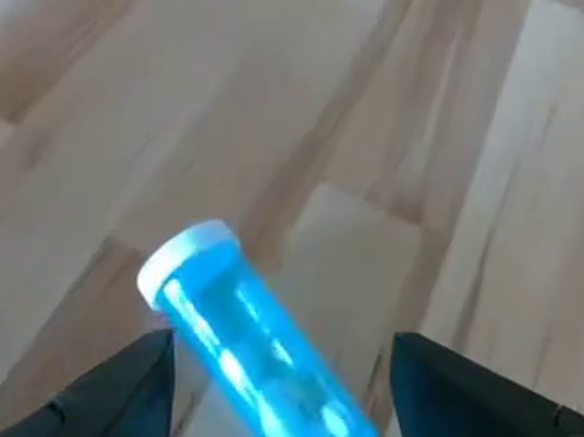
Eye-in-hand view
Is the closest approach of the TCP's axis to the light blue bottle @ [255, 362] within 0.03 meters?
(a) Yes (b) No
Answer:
(a) Yes
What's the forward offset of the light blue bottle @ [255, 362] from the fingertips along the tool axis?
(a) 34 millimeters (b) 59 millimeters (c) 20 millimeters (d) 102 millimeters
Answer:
(c) 20 millimeters
